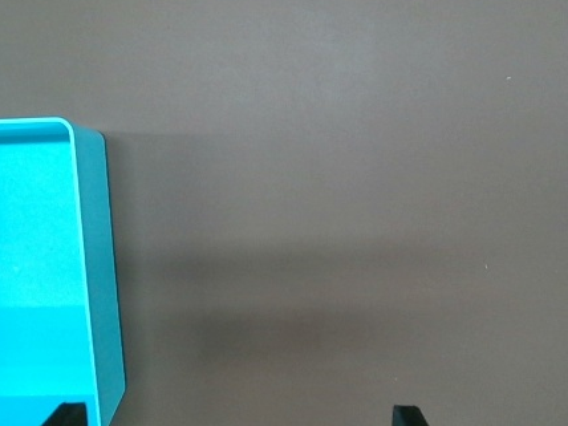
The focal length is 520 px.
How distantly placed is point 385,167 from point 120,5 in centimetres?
31.8

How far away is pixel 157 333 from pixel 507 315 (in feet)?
1.266

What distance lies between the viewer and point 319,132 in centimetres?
53.6

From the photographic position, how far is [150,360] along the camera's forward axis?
22.55 inches

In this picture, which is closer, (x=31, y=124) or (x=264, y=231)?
(x=31, y=124)

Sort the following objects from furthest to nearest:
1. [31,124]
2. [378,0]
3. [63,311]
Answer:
[63,311]
[378,0]
[31,124]

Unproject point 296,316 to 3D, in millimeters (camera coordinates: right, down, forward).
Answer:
(14, 114, 564)

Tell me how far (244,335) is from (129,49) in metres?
0.327

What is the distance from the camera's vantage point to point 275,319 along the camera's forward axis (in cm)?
56.5

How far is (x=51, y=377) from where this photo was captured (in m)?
0.568

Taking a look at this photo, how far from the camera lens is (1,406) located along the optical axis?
21.57 inches

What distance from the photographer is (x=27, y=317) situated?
55.9cm

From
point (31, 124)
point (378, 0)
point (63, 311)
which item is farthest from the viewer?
point (63, 311)

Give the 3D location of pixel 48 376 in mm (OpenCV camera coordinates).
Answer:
(-265, 183, 568)

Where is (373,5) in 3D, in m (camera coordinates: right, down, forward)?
(0.090, -0.207, 0.517)

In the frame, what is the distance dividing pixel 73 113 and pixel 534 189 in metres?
0.489

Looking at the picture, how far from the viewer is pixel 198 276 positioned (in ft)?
1.834

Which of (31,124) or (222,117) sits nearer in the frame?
(31,124)

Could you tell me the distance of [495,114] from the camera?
1.742 feet

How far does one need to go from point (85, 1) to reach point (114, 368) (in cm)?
37.5

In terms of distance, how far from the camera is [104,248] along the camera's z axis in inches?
20.23

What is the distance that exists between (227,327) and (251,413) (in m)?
0.106
